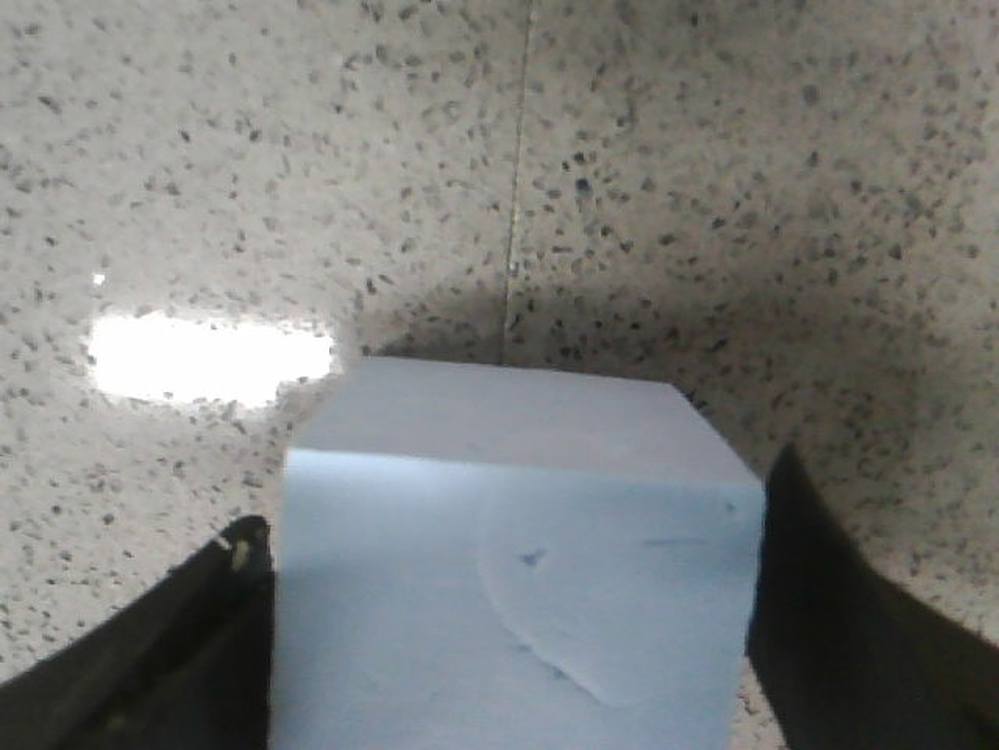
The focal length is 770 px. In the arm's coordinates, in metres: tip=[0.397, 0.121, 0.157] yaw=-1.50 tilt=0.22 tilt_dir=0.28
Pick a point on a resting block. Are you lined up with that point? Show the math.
Resting block: pixel (519, 550)
Where the gripper would land: (514, 568)
Offset right in the image ≈ 0.002 m
Offset up in the image ≈ 0.011 m
Image right, in the arm's axes = (cos(yaw), sin(yaw)) = (cos(-1.50), sin(-1.50)) = (0.071, -0.997)
Image up, in the arm's axes = (-sin(yaw), cos(yaw)) = (0.997, 0.071)
Move = offset right × image right + offset up × image up = 0.002 × (0.071, -0.997) + 0.011 × (0.997, 0.071) = (0.011, -0.001) m
Goal = tip + move = (0.397, 0.121) + (0.011, -0.001) = (0.408, 0.120) m
Length of the move = √(0.011² + (-0.001)²) = 0.011 m
Lined up (within 0.02 m)? 0.011 < 0.02, so yes
